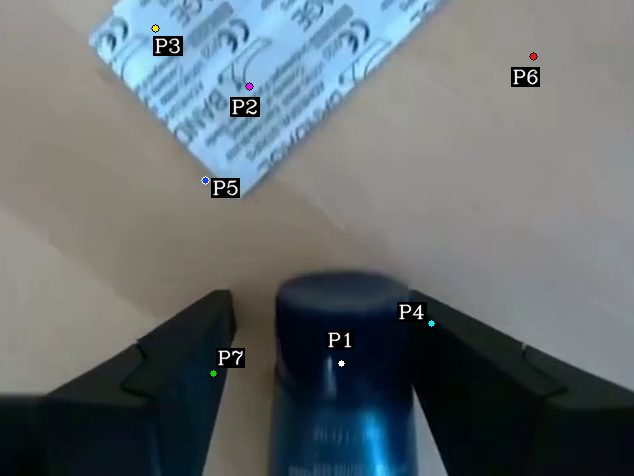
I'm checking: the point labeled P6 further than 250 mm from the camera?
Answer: No
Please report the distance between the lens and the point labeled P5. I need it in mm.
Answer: 106 mm
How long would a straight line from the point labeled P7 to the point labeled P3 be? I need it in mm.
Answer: 83 mm
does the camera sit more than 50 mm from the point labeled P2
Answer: Yes
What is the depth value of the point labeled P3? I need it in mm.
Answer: 102 mm
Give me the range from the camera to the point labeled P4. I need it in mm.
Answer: 92 mm
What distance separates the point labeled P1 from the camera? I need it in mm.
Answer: 88 mm
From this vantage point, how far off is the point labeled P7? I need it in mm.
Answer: 87 mm
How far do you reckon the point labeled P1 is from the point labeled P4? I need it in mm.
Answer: 21 mm
